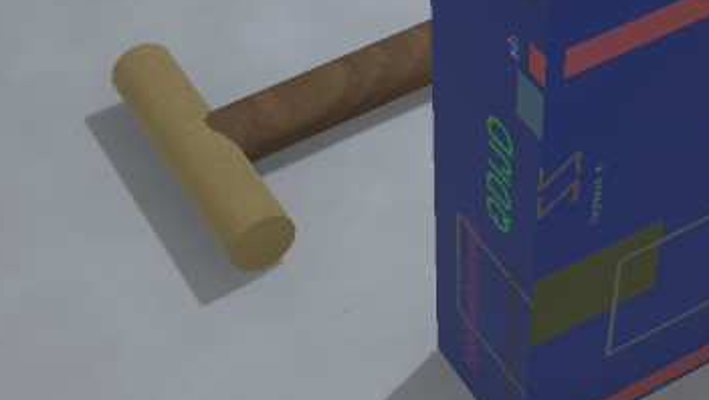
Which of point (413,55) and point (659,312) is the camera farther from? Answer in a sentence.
Point (413,55) lies farther out.

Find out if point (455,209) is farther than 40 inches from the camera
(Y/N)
N

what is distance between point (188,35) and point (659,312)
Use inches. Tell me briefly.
approx 10.4 inches

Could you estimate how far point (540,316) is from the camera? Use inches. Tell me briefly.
Roughly 16.3 inches from the viewpoint.

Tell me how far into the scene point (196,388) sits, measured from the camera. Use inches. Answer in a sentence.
It's 19.6 inches away.

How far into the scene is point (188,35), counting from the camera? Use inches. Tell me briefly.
24.4 inches, roughly.

